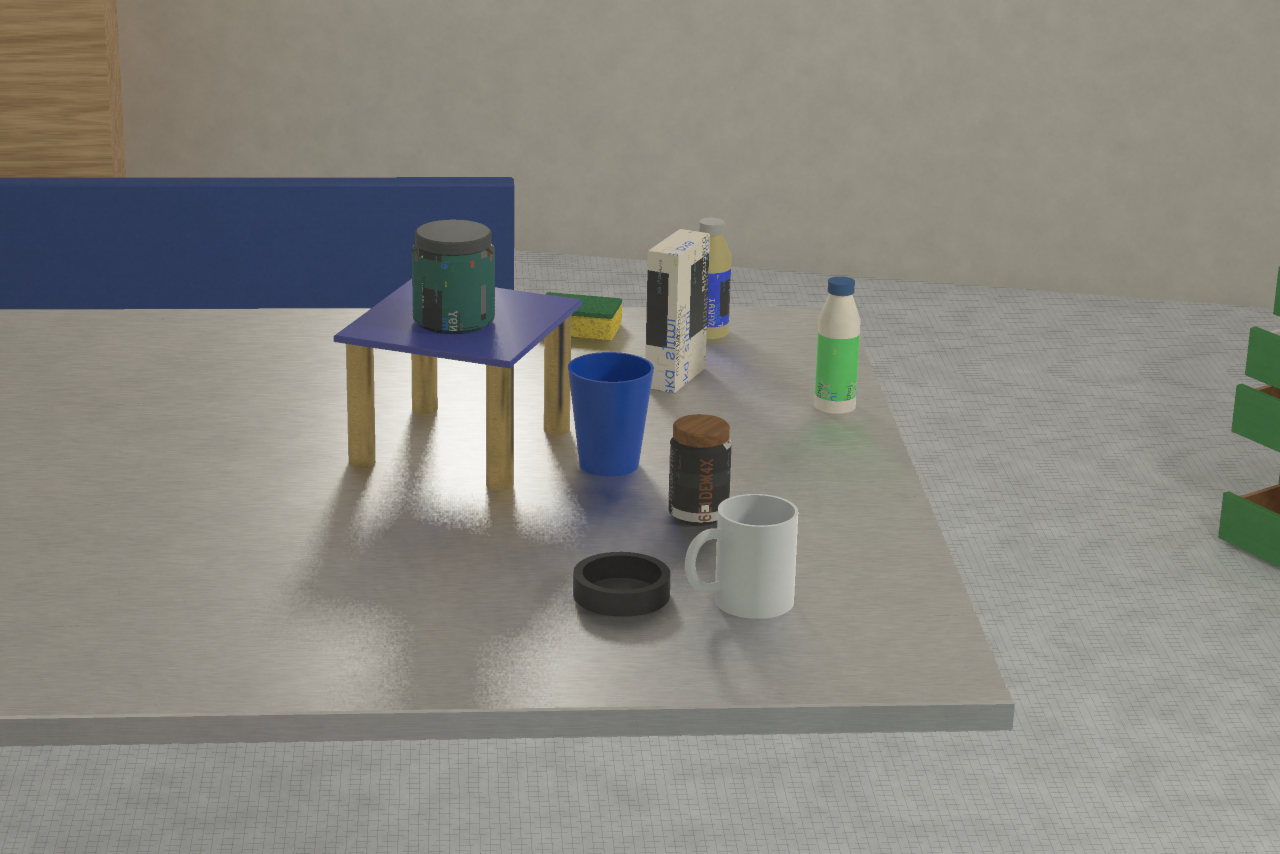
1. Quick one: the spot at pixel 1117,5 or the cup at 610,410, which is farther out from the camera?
spot at pixel 1117,5
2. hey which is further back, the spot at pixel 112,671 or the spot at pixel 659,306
spot at pixel 659,306
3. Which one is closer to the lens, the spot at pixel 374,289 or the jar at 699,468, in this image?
jar at 699,468
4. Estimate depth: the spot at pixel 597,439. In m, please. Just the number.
2.76
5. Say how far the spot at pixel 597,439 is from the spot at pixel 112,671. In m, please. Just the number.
0.63
